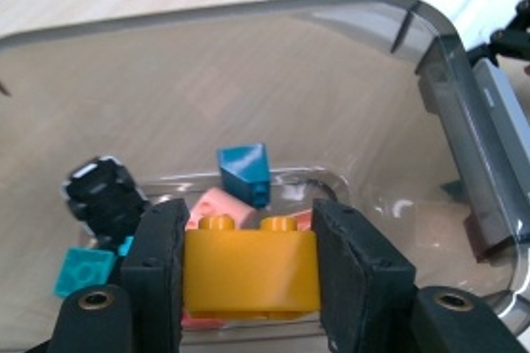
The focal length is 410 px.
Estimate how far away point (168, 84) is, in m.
0.238
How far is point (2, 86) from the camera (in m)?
0.214
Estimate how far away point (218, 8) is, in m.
0.199
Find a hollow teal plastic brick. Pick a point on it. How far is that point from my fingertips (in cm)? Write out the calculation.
Where the fingertips would meet: pixel (250, 237), depth: about 11.2 cm
Hollow teal plastic brick: pixel (243, 161), depth: about 27.0 cm
Forward = object depth - fingertip depth = 27.0 - 11.2 = 15.8 cm
Right of the fingertips: about 1.0 cm
Down from the fingertips: about -4.0 cm
Distance = sqrt(forward^2 + right^2 + down^2) = sqrt(15.8^2 + 1.0^2 + (-4.0)^2) = 16.3 cm
